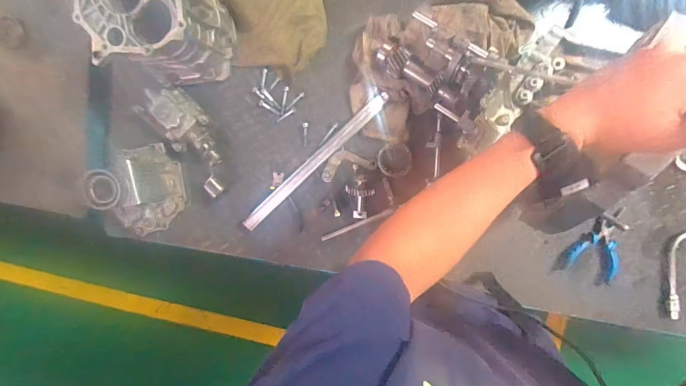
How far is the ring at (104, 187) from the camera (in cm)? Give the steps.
Edge pixels: (102, 169), (102, 210)
Real size ~ 7.4 cm
Apparent size = 210 - 169 = 41 px
Focal length ~ 340 px
Depth = focal length * real size / apparent size = 340 * 7.4 / 41 = 61.4 cm
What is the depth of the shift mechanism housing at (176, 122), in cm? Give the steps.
Edge pixels: (144, 88), (220, 161)
Real size ~ 22.0 cm
Apparent size = sqrt((220 - 144)**2 + (161 - 88)**2) = 105 px
Depth = focal length * real size / apparent size = 340 * 22.0 / 105 = 71.2 cm
